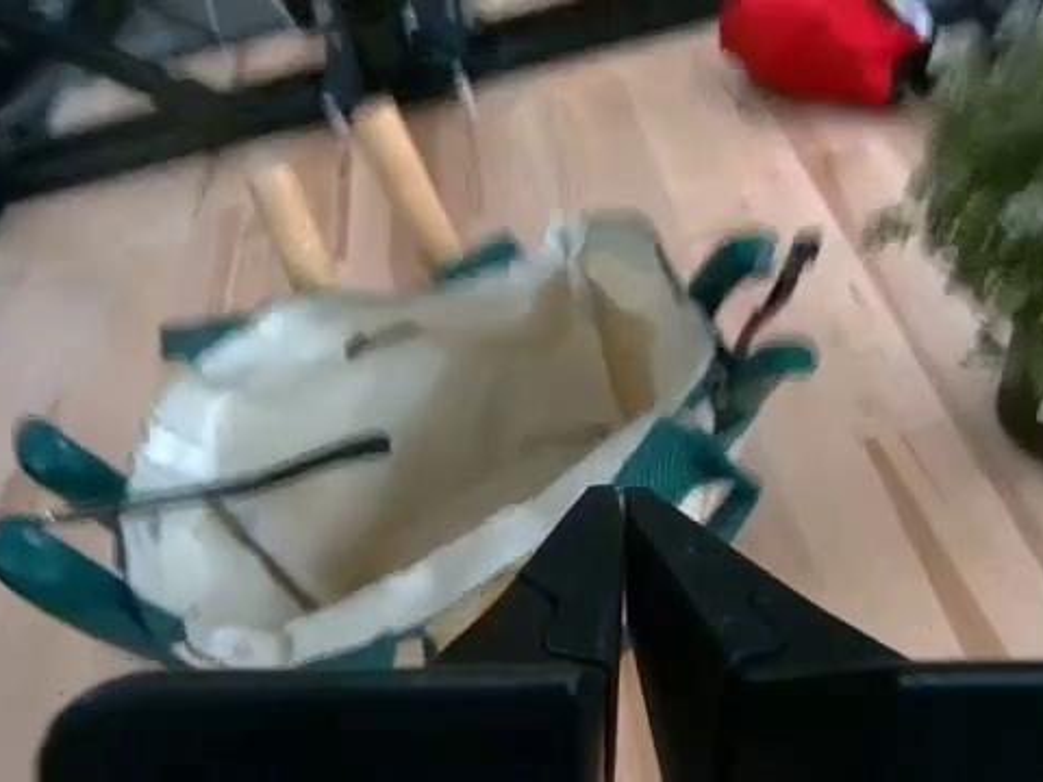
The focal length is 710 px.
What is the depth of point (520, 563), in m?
0.190
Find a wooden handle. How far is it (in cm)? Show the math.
Pixel: (379, 122)
Endpoints: (367, 102), (442, 261)
Size in the image = √((442 - 367)² + (261 - 102)²) = 176 px
Real size ≈ 6.0 cm
Depth = focal length × real size / size in the image = 710 × 6.0 / 176 = 24.2 cm
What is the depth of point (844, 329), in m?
0.378
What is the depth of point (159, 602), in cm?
19.3
